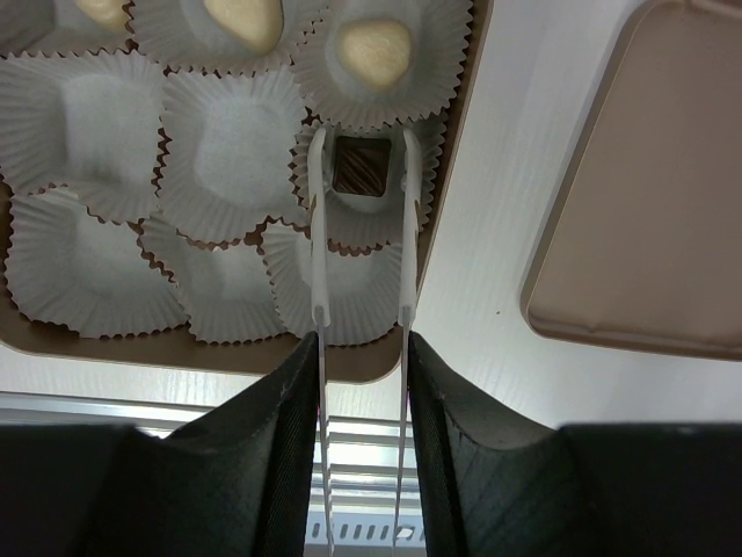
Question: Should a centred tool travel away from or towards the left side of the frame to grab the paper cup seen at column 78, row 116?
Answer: towards

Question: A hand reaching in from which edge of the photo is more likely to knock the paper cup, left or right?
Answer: left

